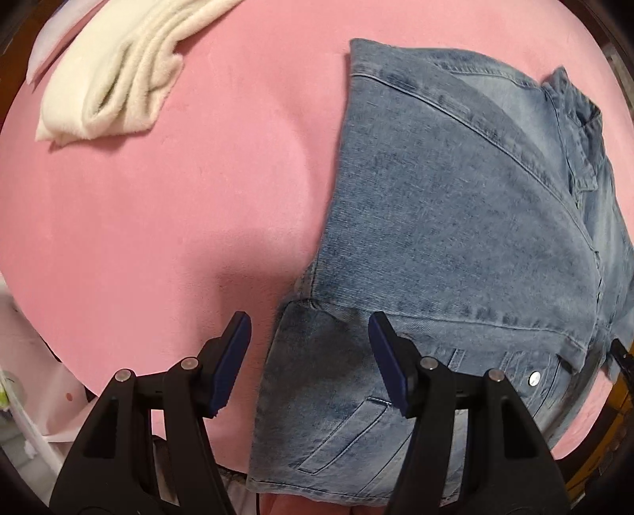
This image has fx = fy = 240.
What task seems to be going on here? The robot seems to be folding or arranging a denim garment on a pink surface.
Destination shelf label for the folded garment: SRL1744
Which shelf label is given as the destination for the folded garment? The folded garment should go to the shelf labelled SRL1744.
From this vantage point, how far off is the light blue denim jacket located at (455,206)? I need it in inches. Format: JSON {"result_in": 5.9}
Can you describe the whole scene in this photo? A blue denim garment lies partly folded on a rounded surface covered in pink fabric. A folded cream-coloured cloth sits near the top left. Black gripper jaws with dark blue tips reach in from the bottom of the view.
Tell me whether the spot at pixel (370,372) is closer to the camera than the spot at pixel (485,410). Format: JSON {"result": false}
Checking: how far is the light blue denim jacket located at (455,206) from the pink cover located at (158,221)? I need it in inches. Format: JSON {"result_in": 9.1}
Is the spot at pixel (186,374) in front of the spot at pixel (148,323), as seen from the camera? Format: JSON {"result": true}
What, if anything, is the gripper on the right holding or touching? Nothing clearly gripped; it is over the denim
